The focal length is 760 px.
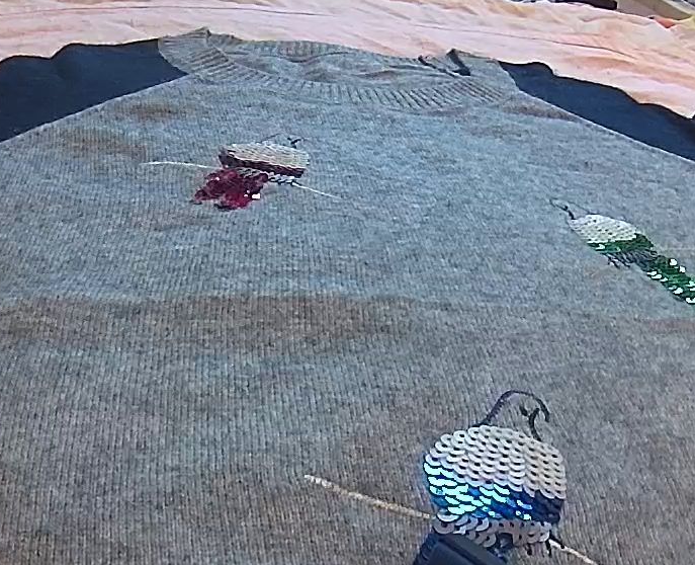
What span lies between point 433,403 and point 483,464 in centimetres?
2.2

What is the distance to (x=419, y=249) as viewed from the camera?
26.0 centimetres

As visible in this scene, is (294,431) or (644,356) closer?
(294,431)

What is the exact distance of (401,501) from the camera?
0.538 ft

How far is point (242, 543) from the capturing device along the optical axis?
0.146 meters

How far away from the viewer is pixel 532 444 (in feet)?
0.606

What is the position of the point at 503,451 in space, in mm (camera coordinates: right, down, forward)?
(39, 40, 181)

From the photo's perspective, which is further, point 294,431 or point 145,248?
point 145,248

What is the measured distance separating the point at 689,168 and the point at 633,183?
57mm

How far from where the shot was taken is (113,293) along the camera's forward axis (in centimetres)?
20.8

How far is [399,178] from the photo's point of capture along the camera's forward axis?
308 mm

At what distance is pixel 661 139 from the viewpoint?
40.3 centimetres

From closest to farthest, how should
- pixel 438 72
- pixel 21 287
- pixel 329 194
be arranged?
pixel 21 287 < pixel 329 194 < pixel 438 72

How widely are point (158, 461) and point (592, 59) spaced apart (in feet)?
1.567

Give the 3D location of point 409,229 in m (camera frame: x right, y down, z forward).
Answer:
(0.022, -0.019, 0.271)

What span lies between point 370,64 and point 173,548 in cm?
33.4

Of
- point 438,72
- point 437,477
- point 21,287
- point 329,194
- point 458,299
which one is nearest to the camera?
point 437,477

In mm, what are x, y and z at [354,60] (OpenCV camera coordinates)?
(8, -127, 422)

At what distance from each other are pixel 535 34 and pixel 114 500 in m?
0.525

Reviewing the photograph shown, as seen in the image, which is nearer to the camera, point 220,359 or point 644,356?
point 220,359

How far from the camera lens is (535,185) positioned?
32.4cm

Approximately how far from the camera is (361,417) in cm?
18.2

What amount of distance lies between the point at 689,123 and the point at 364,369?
320 millimetres
